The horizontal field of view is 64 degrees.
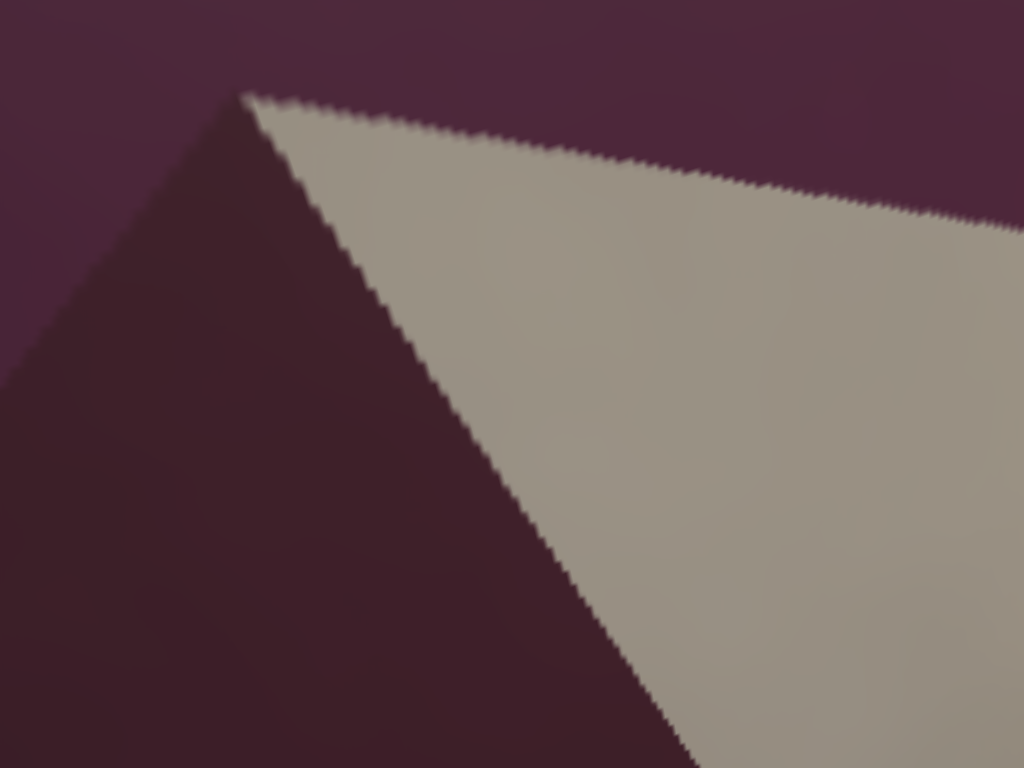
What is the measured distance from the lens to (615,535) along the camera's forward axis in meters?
0.398

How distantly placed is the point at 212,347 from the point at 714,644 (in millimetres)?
316

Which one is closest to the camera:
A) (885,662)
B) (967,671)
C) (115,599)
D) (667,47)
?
(667,47)

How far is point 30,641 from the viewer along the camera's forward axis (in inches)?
12.61

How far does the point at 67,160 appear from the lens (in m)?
0.255

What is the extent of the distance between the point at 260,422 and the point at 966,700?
528 mm

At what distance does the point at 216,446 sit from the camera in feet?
1.022

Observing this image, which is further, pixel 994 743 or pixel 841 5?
pixel 994 743

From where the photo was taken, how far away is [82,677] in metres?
0.335

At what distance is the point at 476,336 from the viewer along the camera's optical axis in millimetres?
328

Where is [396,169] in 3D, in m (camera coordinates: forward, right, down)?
(0.290, -0.041, -0.076)

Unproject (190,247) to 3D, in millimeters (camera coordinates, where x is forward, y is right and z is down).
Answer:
(278, -109, -46)

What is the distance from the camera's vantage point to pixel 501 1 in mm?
277

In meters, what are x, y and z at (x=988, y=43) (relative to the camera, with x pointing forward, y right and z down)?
(0.348, 0.202, -0.144)

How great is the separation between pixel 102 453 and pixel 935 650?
50.5 centimetres

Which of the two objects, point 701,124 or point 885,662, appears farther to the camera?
point 885,662

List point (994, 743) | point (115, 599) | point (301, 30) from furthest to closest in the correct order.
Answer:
point (994, 743) > point (115, 599) > point (301, 30)

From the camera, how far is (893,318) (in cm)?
39.7

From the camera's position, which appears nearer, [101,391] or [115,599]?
[101,391]

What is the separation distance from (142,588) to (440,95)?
222 millimetres

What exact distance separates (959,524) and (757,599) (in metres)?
0.137

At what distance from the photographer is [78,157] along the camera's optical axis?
256 mm

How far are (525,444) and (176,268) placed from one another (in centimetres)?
15.8
